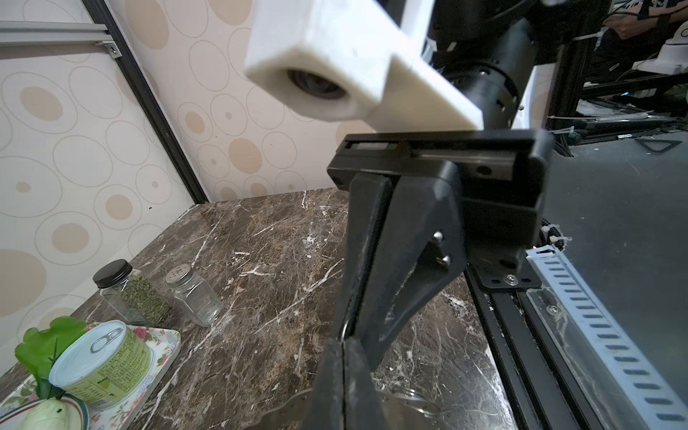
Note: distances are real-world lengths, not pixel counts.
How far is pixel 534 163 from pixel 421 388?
24.7 cm

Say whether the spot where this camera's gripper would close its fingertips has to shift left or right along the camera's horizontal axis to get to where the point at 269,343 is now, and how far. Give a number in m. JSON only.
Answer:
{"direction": "left", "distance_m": 0.095}

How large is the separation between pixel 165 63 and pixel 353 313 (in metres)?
0.796

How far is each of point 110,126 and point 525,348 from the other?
0.891 meters

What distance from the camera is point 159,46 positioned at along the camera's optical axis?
0.597m

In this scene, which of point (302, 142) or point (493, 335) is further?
point (302, 142)

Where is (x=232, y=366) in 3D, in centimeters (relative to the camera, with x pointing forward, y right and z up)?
(30.9, -14.0, -18.1)

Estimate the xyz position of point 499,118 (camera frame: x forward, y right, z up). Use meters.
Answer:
(0.126, 0.083, 0.048)

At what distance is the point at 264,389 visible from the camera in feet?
0.912

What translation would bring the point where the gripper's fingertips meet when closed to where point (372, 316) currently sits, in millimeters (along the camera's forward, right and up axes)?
(6, 14, 12)

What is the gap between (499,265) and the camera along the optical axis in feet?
0.404

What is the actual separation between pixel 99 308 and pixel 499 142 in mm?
655

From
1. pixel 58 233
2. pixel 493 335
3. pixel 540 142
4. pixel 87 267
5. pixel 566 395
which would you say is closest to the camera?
pixel 540 142

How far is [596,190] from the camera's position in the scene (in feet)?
1.400

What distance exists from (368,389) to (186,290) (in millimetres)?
353

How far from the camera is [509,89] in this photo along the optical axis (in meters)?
0.137

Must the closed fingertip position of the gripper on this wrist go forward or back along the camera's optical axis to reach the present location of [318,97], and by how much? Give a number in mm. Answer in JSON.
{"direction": "back", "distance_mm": 23}

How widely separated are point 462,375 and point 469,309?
3.12 inches

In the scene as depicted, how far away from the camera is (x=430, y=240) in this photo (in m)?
0.107

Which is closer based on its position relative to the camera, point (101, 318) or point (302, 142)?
point (101, 318)

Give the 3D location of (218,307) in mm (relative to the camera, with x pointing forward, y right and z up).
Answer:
(378, -193, -136)

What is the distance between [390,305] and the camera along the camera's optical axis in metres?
0.104

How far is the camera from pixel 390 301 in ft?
0.338

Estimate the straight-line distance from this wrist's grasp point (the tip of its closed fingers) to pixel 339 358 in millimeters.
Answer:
14

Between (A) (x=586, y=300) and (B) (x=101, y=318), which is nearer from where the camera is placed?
(A) (x=586, y=300)

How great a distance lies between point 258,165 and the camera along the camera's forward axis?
28.79 inches

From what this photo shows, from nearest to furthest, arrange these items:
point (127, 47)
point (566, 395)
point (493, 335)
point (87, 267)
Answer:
point (566, 395) → point (493, 335) → point (87, 267) → point (127, 47)
